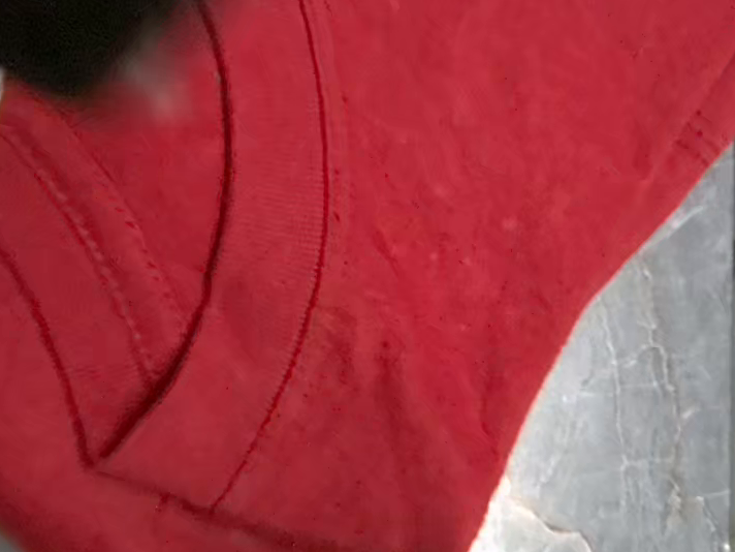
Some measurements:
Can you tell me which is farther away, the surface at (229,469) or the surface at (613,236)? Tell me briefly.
The surface at (613,236), I'd say.

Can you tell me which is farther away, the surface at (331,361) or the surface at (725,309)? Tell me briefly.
The surface at (725,309), I'd say.

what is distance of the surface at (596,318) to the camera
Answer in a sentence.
I'd estimate 165 mm.

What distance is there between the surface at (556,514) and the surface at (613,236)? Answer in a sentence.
They're about 59 mm apart.

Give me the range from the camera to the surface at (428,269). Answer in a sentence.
It's 145 mm away.

